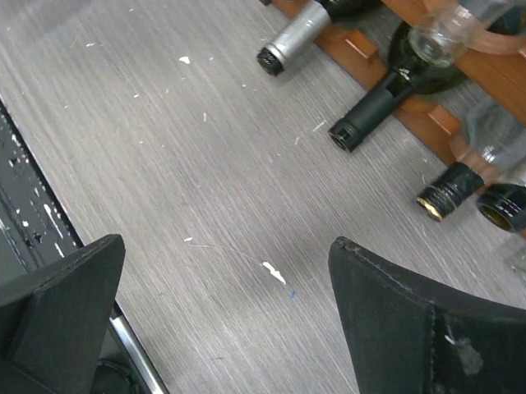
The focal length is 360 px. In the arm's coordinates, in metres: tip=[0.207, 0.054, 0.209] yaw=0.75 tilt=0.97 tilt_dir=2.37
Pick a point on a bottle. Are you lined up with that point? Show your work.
Bottle: pixel (288, 45)
Going straight down, the gripper lands at: (239, 238)
Gap right in the picture ≈ 0.047 m
Gap up in the picture ≈ 0.171 m
Picture right, in the arm's axes = (cos(yaw), sin(yaw)) = (cos(0.75), sin(0.75)) = (0.732, 0.682)
Picture up, in the arm's axes = (-sin(yaw), cos(yaw)) = (-0.682, 0.732)
Move = gap right · picture right + gap up · picture up = 0.047 · (0.732, 0.682) + 0.171 · (-0.682, 0.732) = (-0.082, 0.157) m
Target = tip + move = (0.207, 0.054) + (-0.082, 0.157) = (0.125, 0.211) m
Distance to move = √((-0.082)² + 0.157²) = 0.177 m
Lined up (within 0.02 m)? 0.177 ≥ 0.02, so no
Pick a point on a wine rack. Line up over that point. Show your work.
Wine rack: pixel (516, 66)
Going straight down, the gripper lands at: (239, 238)
Gap right in the picture ≈ 0.161 m
Gap up in the picture ≈ 0.098 m
Picture right, in the arm's axes = (cos(yaw), sin(yaw)) = (cos(0.75), sin(0.75)) = (0.732, 0.682)
Picture up, in the arm's axes = (-sin(yaw), cos(yaw)) = (-0.682, 0.732)
Move = gap right · picture right + gap up · picture up = 0.161 · (0.732, 0.682) + 0.098 · (-0.682, 0.732) = (0.051, 0.182) m
Target = tip + move = (0.207, 0.054) + (0.051, 0.182) = (0.258, 0.236) m
Distance to move = √(0.051² + 0.182²) = 0.189 m
Lined up to begin with (within 0.02 m)? 0.189 ≥ 0.02, so no
